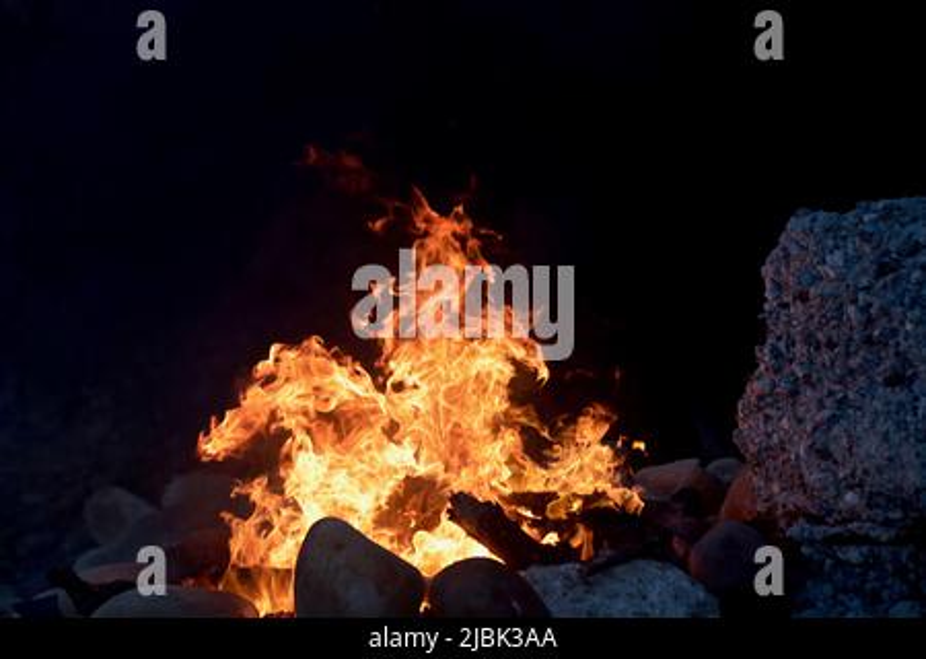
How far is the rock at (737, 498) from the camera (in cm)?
618.4
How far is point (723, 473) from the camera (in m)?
7.672
